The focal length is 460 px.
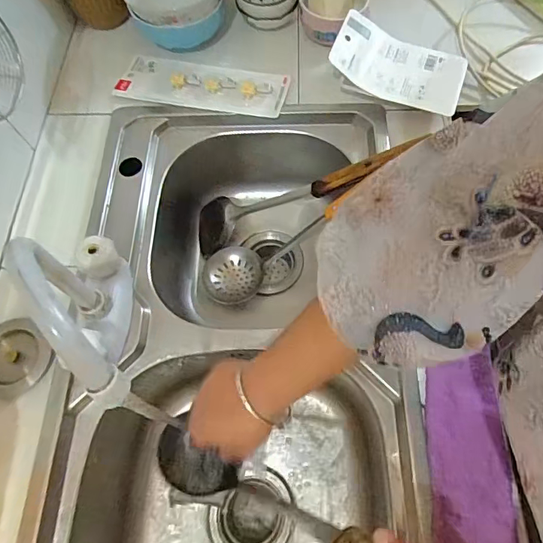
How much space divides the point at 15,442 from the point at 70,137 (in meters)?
0.398

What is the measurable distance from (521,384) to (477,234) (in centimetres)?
12.5

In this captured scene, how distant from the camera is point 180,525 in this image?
2.117ft

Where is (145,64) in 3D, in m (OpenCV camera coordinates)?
(-0.195, -0.325, 0.702)

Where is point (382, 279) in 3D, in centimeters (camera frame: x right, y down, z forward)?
(8.9, 0.6, 35.6)

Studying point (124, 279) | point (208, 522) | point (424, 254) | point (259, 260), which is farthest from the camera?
point (259, 260)

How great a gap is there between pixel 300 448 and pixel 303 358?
0.310 meters

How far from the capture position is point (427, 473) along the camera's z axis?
475mm

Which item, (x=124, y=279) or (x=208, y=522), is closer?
(x=124, y=279)

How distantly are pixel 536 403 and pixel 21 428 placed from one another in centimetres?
50.6

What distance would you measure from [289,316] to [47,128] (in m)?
0.443

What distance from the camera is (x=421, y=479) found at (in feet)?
1.556

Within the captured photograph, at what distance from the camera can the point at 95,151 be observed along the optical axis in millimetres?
669

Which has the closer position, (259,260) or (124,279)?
(124,279)

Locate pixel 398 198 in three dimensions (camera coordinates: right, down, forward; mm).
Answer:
(107, -62, 369)

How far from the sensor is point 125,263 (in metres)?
0.579

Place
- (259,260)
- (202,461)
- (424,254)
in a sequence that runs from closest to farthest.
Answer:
(424,254) < (202,461) < (259,260)

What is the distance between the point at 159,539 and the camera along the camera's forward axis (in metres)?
0.640

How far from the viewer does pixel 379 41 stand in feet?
2.029

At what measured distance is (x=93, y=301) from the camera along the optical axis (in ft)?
1.663

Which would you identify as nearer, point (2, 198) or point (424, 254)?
point (424, 254)

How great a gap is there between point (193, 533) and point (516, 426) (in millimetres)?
471

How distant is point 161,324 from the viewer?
55.9cm
